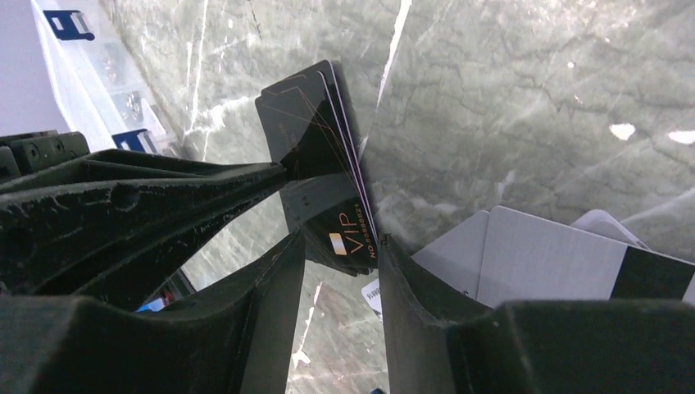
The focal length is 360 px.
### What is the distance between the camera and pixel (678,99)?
7.4 cm

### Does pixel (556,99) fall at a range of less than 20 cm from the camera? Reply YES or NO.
YES

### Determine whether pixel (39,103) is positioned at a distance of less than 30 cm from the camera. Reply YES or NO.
NO

